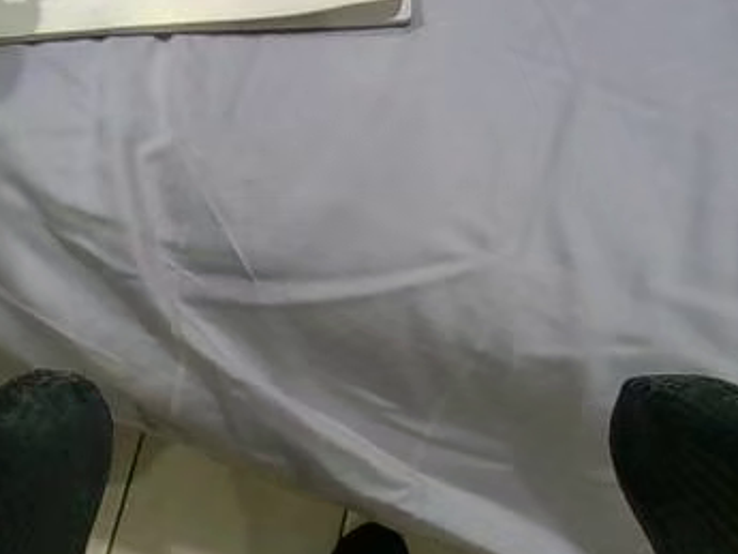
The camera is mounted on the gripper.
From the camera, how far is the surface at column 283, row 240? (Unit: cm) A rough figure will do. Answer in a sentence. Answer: The depth of the surface at column 283, row 240 is 30 cm.
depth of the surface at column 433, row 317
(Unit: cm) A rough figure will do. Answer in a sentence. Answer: The surface at column 433, row 317 has a depth from the camera of 31 cm.
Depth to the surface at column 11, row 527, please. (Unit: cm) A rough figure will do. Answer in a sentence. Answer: Relative to the camera, the surface at column 11, row 527 sits at a depth of 7 cm.
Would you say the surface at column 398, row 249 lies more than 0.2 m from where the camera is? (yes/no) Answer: yes
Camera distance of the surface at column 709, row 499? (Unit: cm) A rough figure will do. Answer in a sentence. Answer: From where the picture was taken, the surface at column 709, row 499 is about 8 cm away.
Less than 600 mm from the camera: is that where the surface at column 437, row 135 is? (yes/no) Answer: yes
